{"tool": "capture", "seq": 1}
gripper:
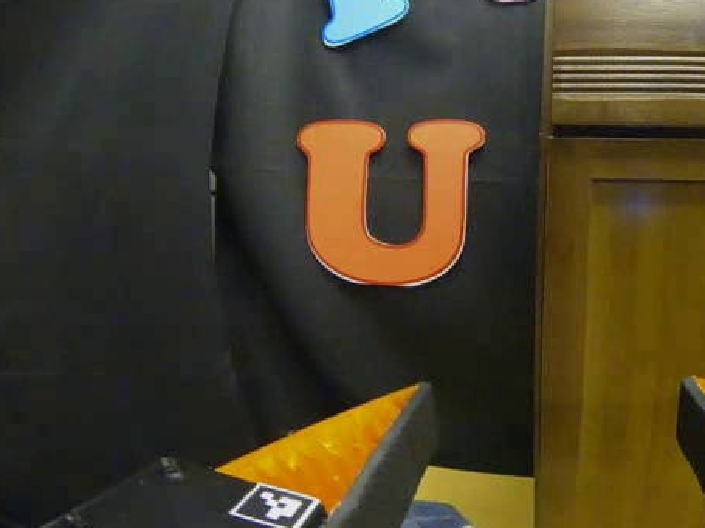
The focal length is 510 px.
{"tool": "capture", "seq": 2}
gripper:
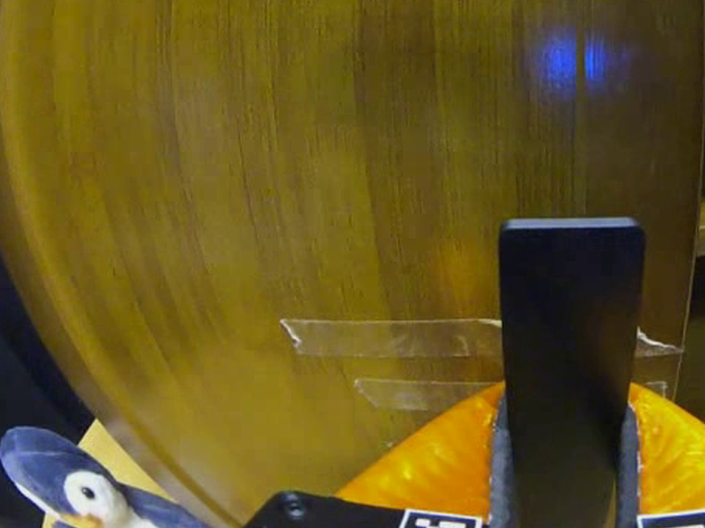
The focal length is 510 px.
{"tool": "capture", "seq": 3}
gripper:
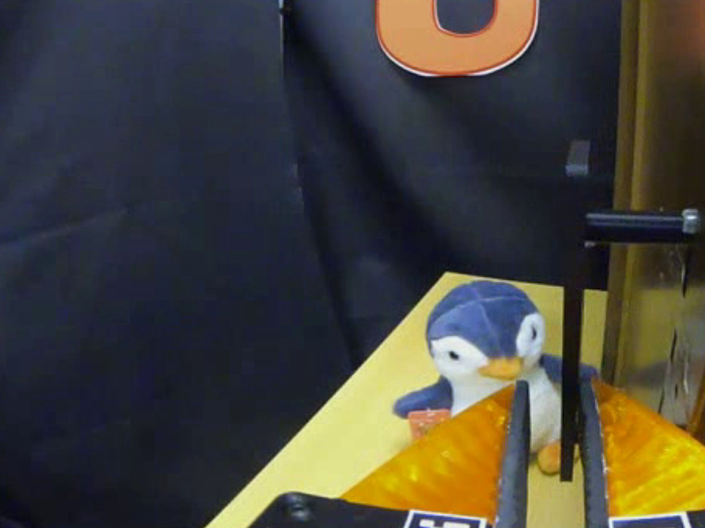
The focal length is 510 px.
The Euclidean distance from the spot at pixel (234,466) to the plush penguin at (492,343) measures 68.3 centimetres.
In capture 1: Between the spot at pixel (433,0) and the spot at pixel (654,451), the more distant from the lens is the spot at pixel (433,0).
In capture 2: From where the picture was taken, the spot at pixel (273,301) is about 16.1 centimetres away.
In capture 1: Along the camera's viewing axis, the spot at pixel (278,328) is 80.4 centimetres out.
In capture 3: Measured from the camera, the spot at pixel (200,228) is 69.5 centimetres away.
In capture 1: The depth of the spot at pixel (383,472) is 11.3 centimetres.
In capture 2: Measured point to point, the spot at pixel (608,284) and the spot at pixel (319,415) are 13.0 centimetres apart.
